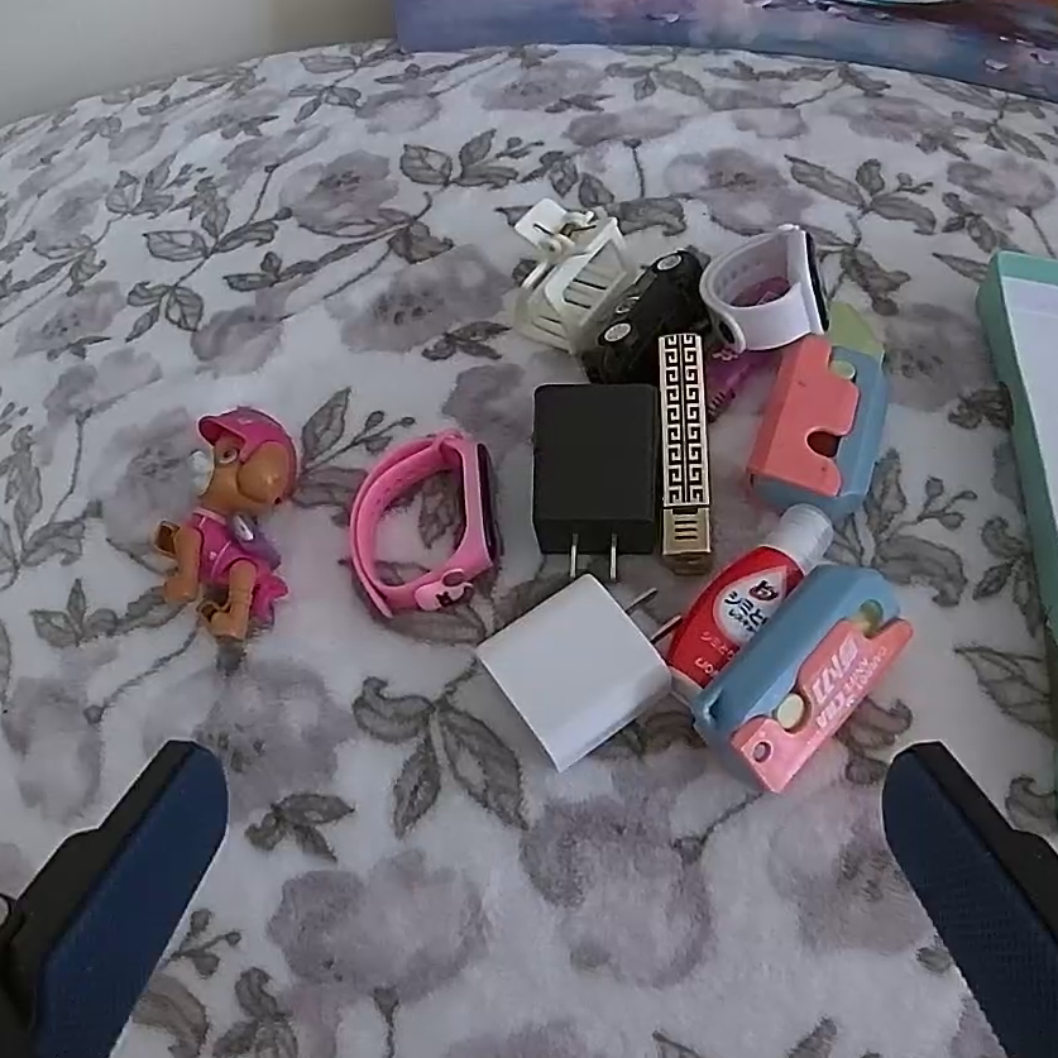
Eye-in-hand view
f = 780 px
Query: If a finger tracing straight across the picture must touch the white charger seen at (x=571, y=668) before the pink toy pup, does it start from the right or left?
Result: right
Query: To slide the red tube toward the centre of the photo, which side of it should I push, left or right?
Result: right
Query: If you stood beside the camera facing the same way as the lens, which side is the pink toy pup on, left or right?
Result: left
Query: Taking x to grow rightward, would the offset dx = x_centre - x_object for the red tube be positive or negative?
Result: negative
